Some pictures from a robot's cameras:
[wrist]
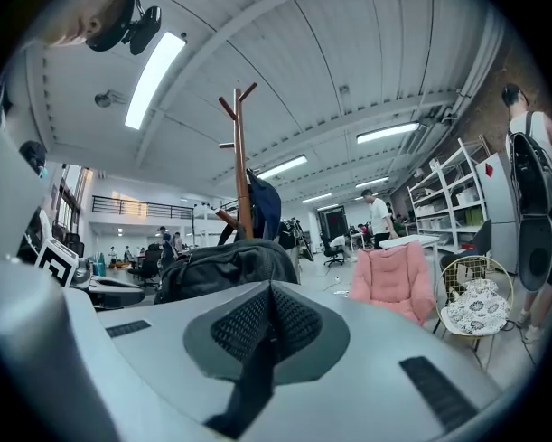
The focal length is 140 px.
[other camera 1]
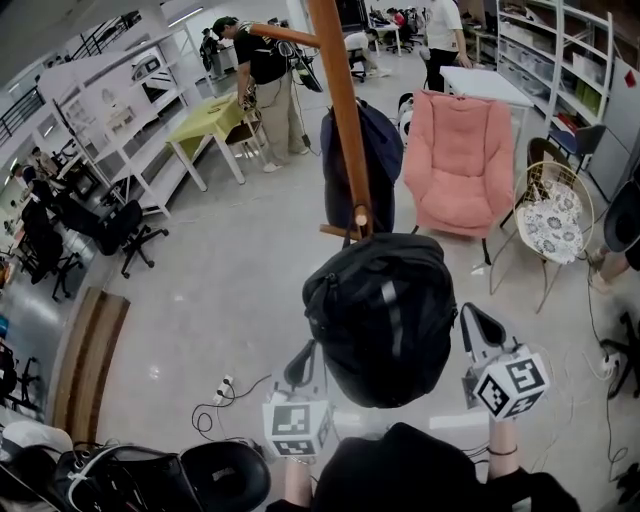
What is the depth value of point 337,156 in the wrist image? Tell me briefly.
Estimated at 3.10 m.
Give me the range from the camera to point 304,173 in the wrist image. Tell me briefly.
3.86 m from the camera.
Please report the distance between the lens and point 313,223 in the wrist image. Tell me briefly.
Around 5.03 m.
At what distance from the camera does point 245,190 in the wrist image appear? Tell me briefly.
Roughly 0.36 m.
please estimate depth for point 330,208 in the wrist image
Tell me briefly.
5.19 m, roughly.
